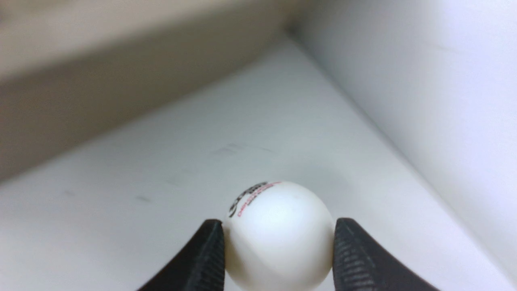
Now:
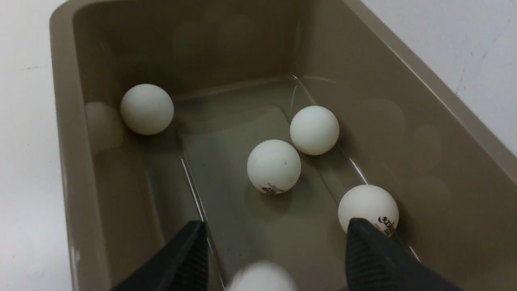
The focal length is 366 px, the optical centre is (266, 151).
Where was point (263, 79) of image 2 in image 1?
out of view
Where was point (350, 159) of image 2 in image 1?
out of view
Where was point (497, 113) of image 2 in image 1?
out of view
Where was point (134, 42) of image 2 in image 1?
out of view
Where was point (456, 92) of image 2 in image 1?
out of view
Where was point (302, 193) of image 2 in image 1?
out of view
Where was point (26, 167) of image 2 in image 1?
out of view
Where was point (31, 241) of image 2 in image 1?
out of view
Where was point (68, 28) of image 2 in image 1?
out of view
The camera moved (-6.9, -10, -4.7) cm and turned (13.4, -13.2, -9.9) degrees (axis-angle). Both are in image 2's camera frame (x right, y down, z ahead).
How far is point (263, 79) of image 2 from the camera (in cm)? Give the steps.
In image 1: out of view, so can't triangulate
Depth by eye ≈ 37.4 cm
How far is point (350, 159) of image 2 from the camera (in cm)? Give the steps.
In image 1: out of view, so can't triangulate
Depth by eye ≈ 32.2 cm
